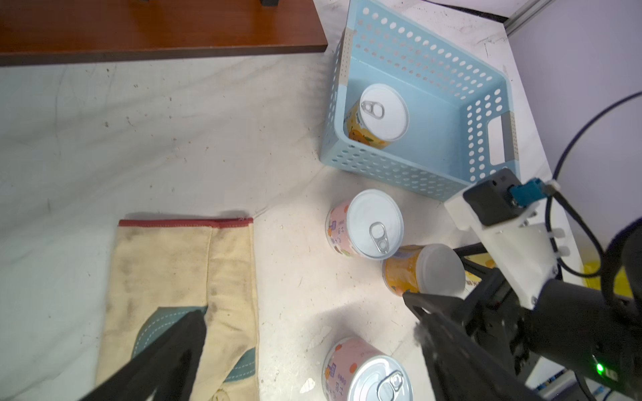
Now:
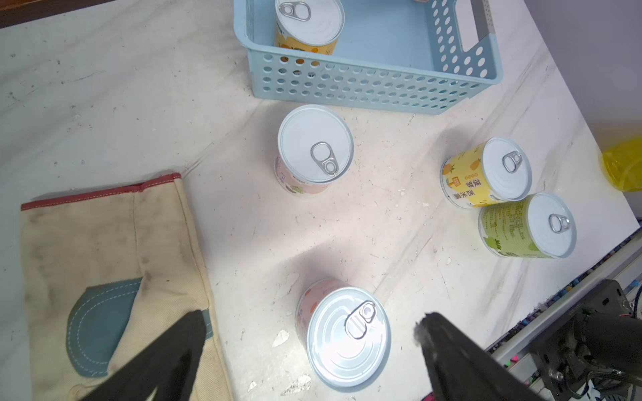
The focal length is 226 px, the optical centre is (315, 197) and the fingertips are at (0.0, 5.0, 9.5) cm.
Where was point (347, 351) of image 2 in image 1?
out of view
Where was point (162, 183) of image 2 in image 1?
[240, 226]
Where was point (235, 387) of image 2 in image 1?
out of view
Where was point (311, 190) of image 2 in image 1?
[358, 257]
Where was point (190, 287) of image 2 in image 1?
[245, 325]
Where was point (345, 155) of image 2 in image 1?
[395, 238]
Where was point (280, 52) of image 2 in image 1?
[361, 147]
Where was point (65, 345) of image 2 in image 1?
[130, 358]
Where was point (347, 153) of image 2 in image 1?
[397, 236]
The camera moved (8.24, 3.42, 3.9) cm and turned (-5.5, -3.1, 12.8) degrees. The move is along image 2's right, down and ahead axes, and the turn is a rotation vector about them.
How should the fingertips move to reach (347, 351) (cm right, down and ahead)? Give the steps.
Match in image 1: out of view, so can't triangulate
Estimated depth ~ 18.5 cm
Right of the camera ~ 2.6 cm
Down from the camera ~ 11.8 cm
From the fingertips = (right, down, depth) - fingertips = (2.6, 11.8, 18.5) - (0.0, 5.0, 9.5) = (2.6, 6.8, 9.0) cm
Between the fingers? no
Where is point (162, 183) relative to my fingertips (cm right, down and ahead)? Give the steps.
Match in image 1: (240, 226)
Lens distortion: small
Corrected for the turn = (240, 226) rotated by (5.5, 3.1, -12.8) degrees = (260, 218)
Parallax in x = 260 - 162 = 98 px
Pixels from centre = 260 - 315 = -55 px
Depth = (focal length * move right - pixels from centre * move ahead) / parallax = (226 * 8.24 - (-55) * 3.9) / 98 = (1862.24 - (-214.5)) / 98 = 2076.74 / 98 = 21.2 cm
Right of the camera = (x - centre x) * depth / focal length = (162 - 315) * 21.2 / 226 = -14.4 cm
Down from the camera = (y - centre y) * depth / focal length = (183 - 197) * 21.2 / 226 = -1.3 cm
From the fingertips = (right, down, depth) - fingertips = (-14.4, -1.3, 21.2) - (0.0, 5.0, 9.5) = (-14.4, -6.3, 11.7) cm
Between the fingers? no
